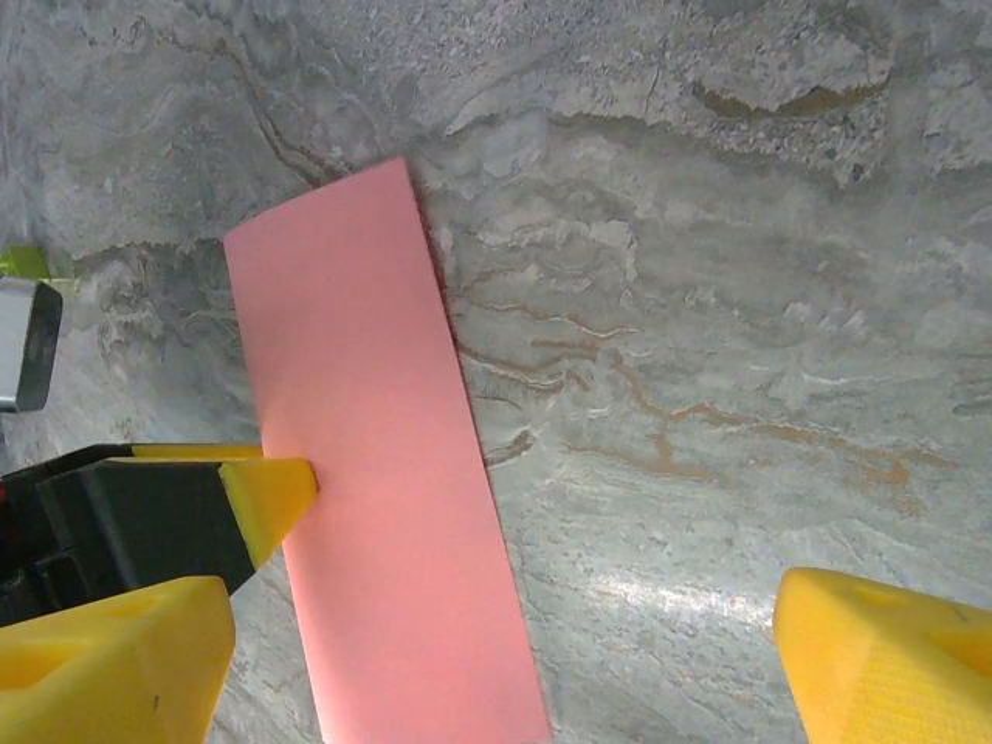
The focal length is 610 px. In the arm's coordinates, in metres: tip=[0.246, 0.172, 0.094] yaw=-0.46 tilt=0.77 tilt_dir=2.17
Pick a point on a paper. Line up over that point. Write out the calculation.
Paper: pixel (400, 577)
Where the gripper would land: (705, 486)
Gap right in the image ≈ -0.102 m
Gap up in the image ≈ -0.047 m
Image right, in the arm's axes = (cos(yaw), sin(yaw)) = (cos(-0.46), sin(-0.46)) = (0.896, -0.444)
Image up, in the arm's axes = (-sin(yaw), cos(yaw)) = (0.444, 0.896)
Move = gap right * image right + gap up * image up = -0.102 * (0.896, -0.444) + (-0.047) * (0.444, 0.896) = (-0.112, 0.003) m
New position = tip + move = (0.246, 0.172) + (-0.112, 0.003) = (0.134, 0.175) m
Distance to move = sqrt((-0.112)^2 + 0.003^2) = 0.112 m
Already lined up (within 0.02 m)? 0.112 >= 0.02, so no
